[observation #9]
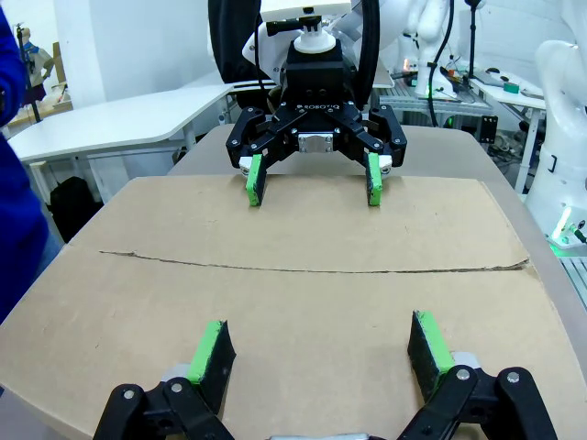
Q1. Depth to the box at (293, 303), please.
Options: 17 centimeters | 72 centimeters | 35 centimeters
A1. 17 centimeters

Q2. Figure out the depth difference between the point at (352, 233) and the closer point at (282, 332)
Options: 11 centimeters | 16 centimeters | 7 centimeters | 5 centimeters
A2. 7 centimeters

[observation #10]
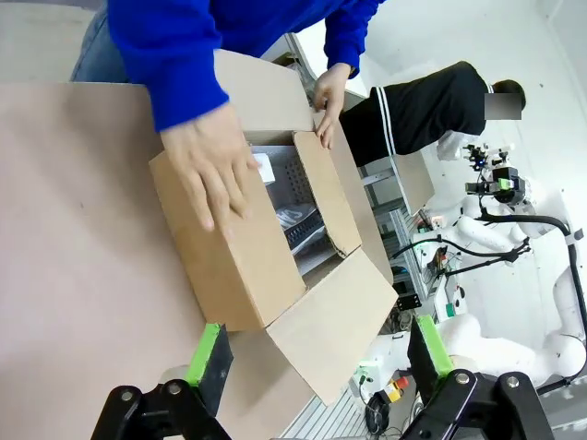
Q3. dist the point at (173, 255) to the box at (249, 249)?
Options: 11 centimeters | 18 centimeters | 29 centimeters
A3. 11 centimeters

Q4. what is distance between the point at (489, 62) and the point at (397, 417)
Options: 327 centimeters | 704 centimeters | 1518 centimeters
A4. 327 centimeters

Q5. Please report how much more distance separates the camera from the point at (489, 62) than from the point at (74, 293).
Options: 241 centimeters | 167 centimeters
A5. 241 centimeters

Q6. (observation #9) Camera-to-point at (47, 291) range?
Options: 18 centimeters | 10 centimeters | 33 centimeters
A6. 18 centimeters

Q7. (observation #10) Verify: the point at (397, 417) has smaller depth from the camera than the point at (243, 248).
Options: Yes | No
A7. No

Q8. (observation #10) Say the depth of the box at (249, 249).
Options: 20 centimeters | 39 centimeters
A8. 39 centimeters

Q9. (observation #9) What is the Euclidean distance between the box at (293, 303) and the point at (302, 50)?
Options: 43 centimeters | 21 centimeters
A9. 21 centimeters

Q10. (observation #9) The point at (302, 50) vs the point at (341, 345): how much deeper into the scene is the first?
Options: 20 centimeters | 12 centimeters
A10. 12 centimeters

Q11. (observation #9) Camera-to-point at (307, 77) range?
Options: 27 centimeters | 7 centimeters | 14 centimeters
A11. 27 centimeters

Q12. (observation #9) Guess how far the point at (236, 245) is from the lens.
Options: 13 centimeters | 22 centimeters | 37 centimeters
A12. 22 centimeters

